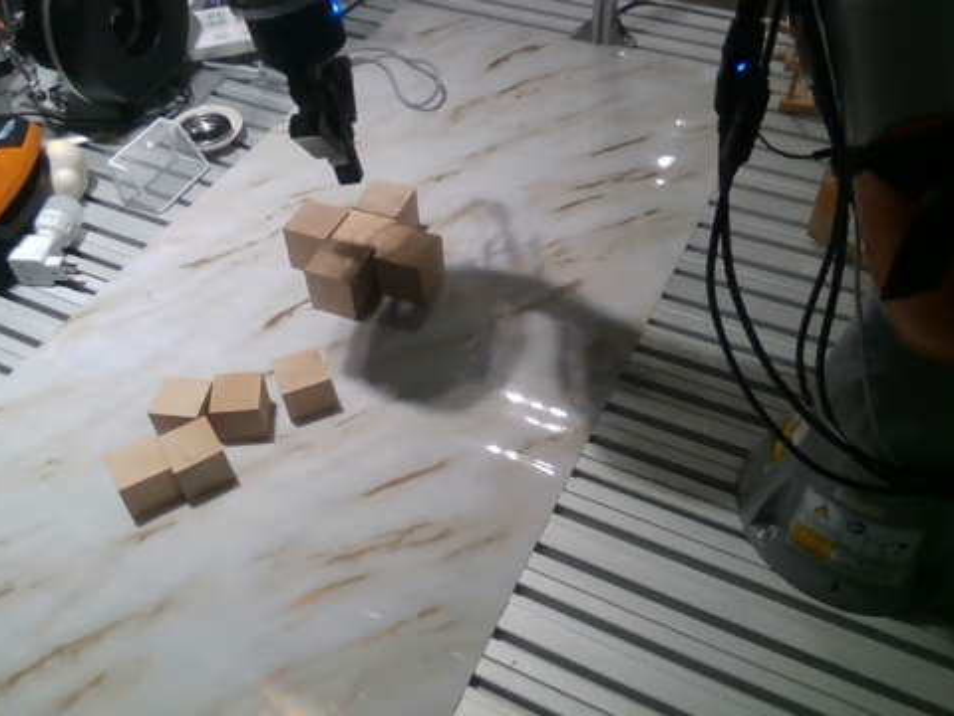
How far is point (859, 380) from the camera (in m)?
0.679
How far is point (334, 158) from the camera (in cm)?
81.5
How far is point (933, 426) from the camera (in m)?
0.652
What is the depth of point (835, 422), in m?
0.687
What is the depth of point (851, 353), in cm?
68.9
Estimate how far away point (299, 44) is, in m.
0.723
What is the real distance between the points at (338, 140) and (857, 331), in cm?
45.5
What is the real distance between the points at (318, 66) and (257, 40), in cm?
5.4
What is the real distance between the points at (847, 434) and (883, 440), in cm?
2.6
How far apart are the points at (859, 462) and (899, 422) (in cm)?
4.2
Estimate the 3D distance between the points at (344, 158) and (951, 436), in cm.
53.8
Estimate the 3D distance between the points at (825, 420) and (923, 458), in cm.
7.2
